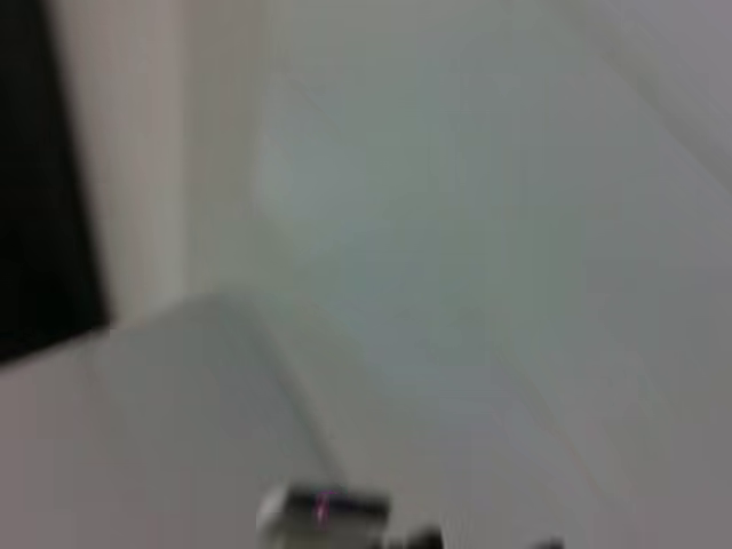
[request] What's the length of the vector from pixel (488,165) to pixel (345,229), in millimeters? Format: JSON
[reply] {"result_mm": 255}
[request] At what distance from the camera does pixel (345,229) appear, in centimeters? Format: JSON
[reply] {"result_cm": 79.2}
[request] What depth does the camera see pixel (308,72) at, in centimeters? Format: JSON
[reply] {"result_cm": 74.2}
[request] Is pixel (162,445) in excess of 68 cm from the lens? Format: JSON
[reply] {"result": true}
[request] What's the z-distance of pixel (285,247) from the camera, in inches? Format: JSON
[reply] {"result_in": 36.7}
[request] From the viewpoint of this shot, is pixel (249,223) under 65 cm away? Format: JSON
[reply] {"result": false}
